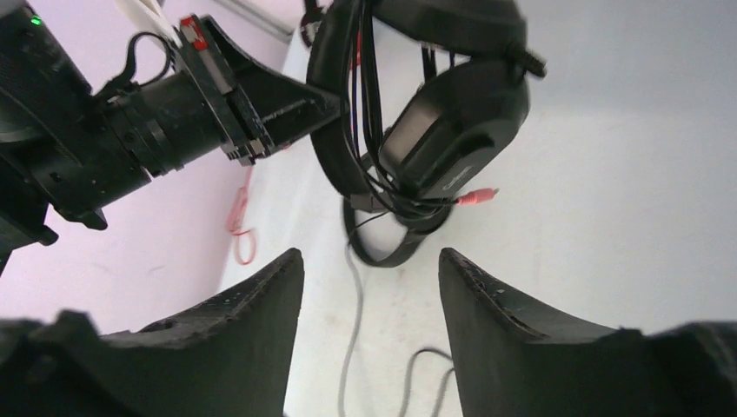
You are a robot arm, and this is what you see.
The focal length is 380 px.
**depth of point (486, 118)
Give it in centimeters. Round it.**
The camera is 17 cm from point (486, 118).

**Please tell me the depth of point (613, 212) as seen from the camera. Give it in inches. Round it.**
It's about 12 in away.

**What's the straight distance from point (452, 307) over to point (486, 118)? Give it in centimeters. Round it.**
roughly 10 cm

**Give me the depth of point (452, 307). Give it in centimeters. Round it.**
It's roughly 12 cm from the lens.

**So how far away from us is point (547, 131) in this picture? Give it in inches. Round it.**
Somewhere near 15 in.

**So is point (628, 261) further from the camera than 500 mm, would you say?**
No.

